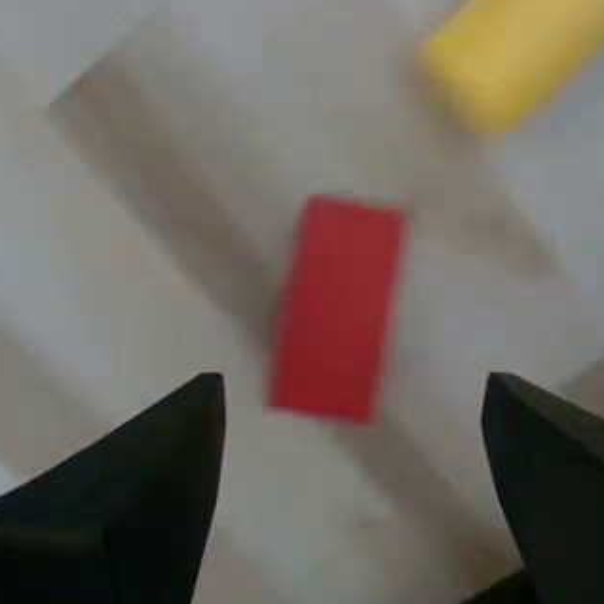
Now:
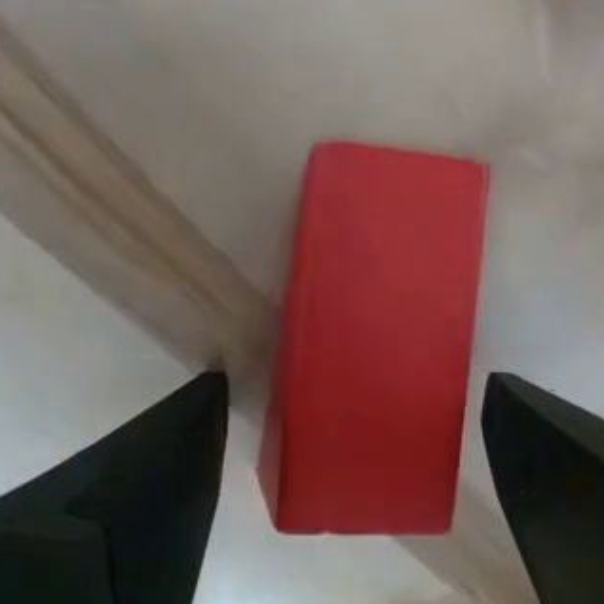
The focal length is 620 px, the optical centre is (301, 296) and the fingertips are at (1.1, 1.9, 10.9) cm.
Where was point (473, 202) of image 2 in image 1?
[393, 237]
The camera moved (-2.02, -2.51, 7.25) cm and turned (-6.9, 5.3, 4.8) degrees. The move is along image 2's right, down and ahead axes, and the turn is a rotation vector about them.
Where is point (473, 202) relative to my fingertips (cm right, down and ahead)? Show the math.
Same point in image 1: (393, 237)
Lens distortion: small
Without the rotation = (393, 237) rotated by (6.9, -5.3, -4.8) degrees = (328, 156)
Disparity in x = 328 − 473 = -145 px
Pixels from centre = 328 − 301 = 27 px
Depth = (focal length × move right − pixels from centre × move ahead) / disparity = (620 × (-2.02) − 27 × 7.25) / (-145) = (-1252.4 − 195.75) / (-145) = -1448.15 / (-145) = 10.0 cm
Right of the camera = (x − centre x) × depth / focal length = (473 − 301) × 10.0 / 620 = 2.8 cm
Down from the camera = (y − centre y) × depth / focal length = (202 − 296) × 10.0 / 620 = -1.5 cm
From the fingertips = (right, down, depth) − fingertips = (2.8, -1.5, 10.0) − (1.1, 1.9, 10.9) = (1.7, -3.4, -0.9) cm
Would the fingertips close on that exact spot? no
